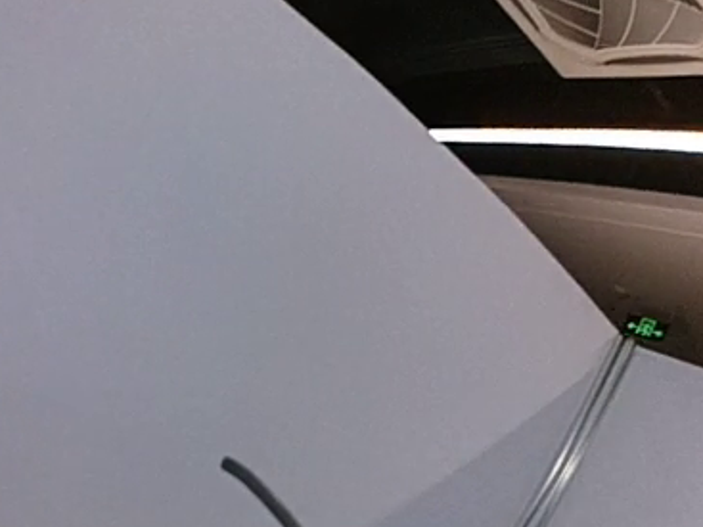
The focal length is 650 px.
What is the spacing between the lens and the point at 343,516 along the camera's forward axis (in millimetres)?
743

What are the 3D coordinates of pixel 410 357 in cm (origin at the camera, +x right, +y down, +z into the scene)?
(7.0, 11.0, 75.8)

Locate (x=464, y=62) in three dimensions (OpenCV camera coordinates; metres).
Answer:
(0.570, -1.020, 3.175)

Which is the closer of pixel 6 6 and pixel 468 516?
pixel 6 6

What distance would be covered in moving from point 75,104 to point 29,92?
42mm

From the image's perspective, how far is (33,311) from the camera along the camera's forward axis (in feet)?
1.739

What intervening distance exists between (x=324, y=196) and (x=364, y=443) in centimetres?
29.2

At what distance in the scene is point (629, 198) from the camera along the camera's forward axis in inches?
108.85

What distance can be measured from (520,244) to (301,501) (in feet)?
1.374

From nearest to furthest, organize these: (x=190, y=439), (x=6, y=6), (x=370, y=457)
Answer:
(x=6, y=6)
(x=190, y=439)
(x=370, y=457)

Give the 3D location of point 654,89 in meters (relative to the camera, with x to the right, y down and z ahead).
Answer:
(1.254, -0.741, 2.466)

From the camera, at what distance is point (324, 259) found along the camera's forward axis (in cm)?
67.7

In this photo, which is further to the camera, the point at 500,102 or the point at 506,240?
the point at 500,102

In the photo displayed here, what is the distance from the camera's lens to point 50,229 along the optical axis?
1.736 ft

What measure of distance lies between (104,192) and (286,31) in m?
0.235

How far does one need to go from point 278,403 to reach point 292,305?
105mm

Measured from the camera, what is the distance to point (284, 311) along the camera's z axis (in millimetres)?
663

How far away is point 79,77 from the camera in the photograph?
0.522 metres

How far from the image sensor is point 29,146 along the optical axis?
1.669 ft

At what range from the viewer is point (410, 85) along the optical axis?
155.00 inches

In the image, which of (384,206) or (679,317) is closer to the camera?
(384,206)

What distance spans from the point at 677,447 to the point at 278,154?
68.2 cm

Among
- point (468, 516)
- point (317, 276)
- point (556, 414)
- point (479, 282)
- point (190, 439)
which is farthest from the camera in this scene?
point (556, 414)
